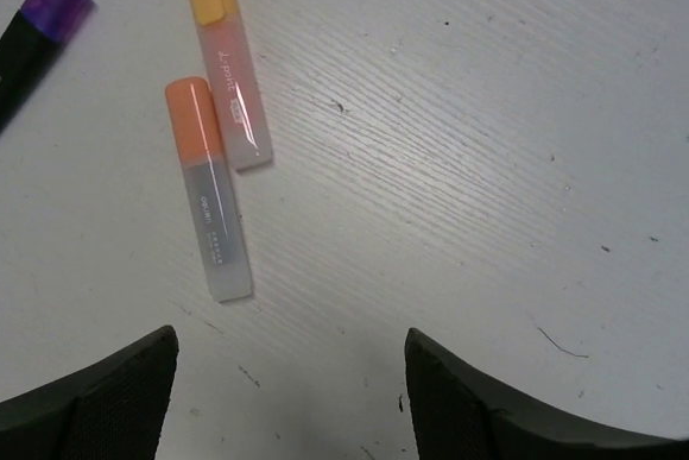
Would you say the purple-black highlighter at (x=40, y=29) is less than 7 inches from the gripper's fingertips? no
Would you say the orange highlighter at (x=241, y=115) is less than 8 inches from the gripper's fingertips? yes
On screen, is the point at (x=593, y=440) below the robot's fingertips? yes
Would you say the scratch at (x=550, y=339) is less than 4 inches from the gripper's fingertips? no
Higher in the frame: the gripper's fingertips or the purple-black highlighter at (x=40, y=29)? the purple-black highlighter at (x=40, y=29)
